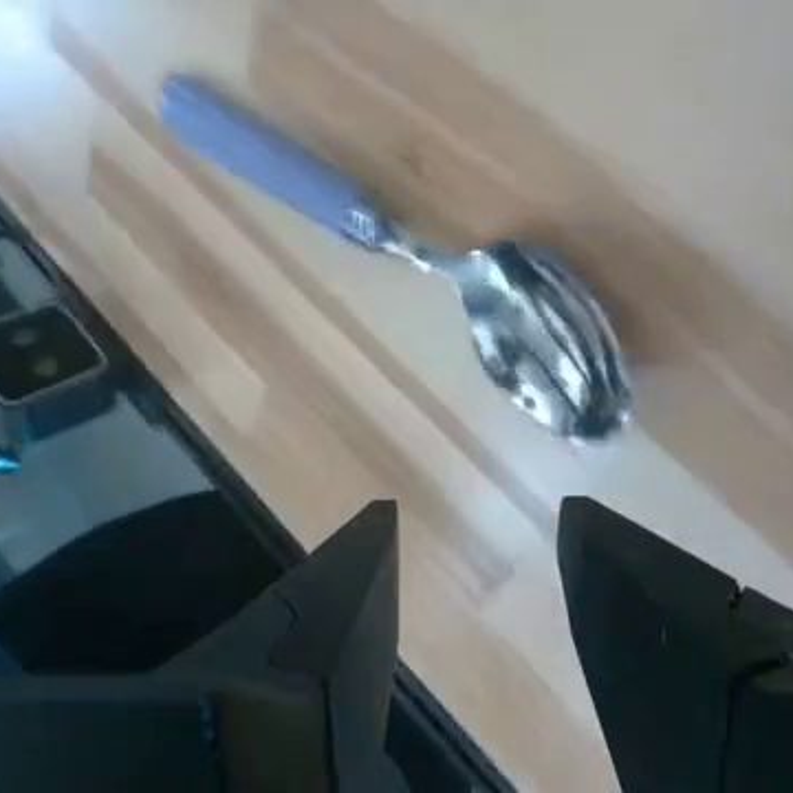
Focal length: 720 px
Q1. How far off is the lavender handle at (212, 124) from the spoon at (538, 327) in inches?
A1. 4.7 inches

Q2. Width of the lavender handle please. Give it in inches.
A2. 0.6 inches

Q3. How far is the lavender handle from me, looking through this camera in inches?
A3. 7.8 inches

